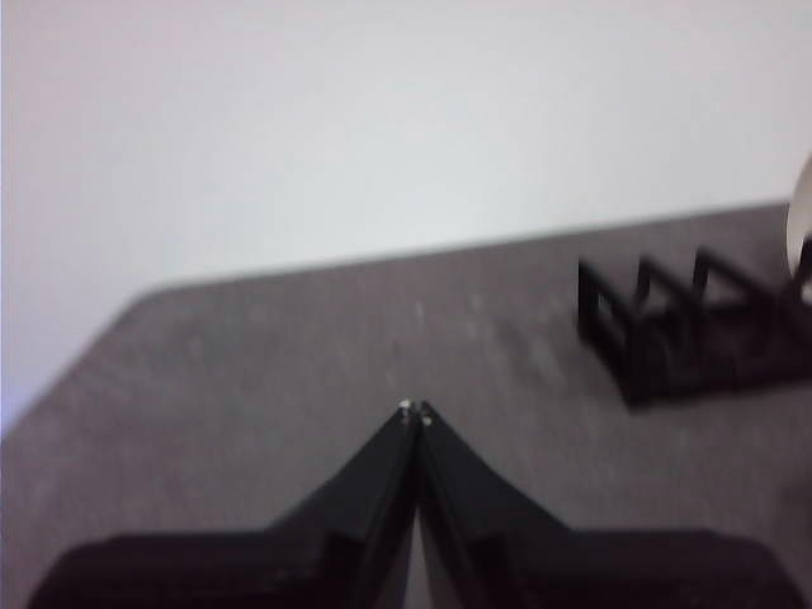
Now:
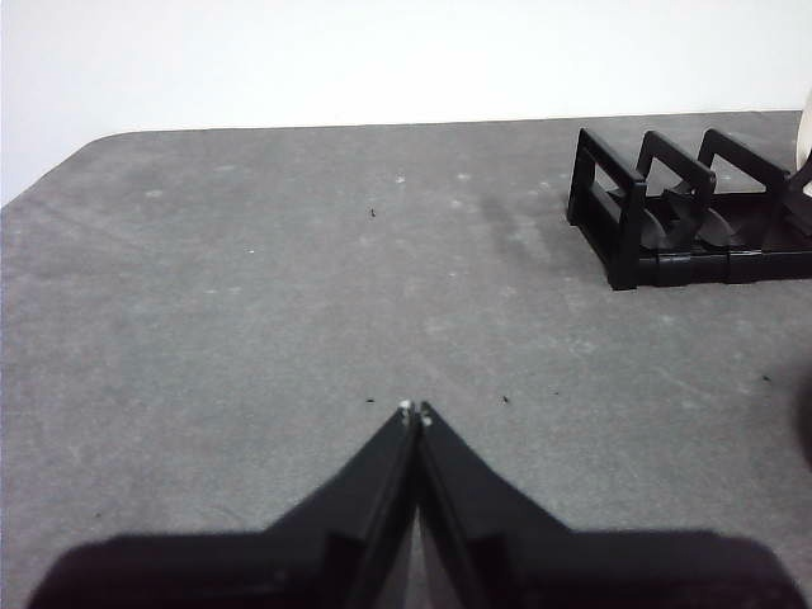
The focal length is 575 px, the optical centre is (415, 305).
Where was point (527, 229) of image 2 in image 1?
[541, 353]
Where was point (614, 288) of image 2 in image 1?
[629, 406]
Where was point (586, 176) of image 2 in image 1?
[590, 302]
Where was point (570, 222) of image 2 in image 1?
[581, 343]
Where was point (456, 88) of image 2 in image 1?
[463, 219]
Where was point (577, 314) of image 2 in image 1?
[596, 438]
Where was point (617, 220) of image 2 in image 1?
[622, 343]
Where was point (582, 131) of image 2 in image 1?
[580, 262]
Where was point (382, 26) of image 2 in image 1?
[392, 174]
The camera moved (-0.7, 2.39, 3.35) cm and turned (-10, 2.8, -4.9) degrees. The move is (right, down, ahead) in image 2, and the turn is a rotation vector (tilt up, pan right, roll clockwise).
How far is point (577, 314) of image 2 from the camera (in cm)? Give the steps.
Same point in image 1: (596, 438)
Lens distortion: small
Without the rotation = (596, 438) rotated by (10, -2.8, 4.9) degrees = (554, 347)
Shift in y = 347 - 314 = 33 px
Pixels from centre = 347 - 305 = 42 px
Depth = (focal length * move down - pixels from centre * move ahead) / shift = (575 * 2.39 - 42 * 3.35) / 33 = (1374.25 - 140.7) / 33 = 1233.55 / 33 = 37.4 cm
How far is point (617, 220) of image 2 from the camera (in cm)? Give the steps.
Same point in image 1: (622, 343)
Lens distortion: small
Without the rotation = (622, 343) rotated by (10, -2.8, 4.9) degrees = (591, 259)
Shift in y = 259 - 220 = 39 px
Pixels from centre = 259 - 305 = -46 px
Depth = (focal length * move down - pixels from centre * move ahead) / shift = (575 * 2.39 - (-46) * 3.35) / 39 = (1374.25 - (-154.1)) / 39 = 1528.35 / 39 = 39.2 cm
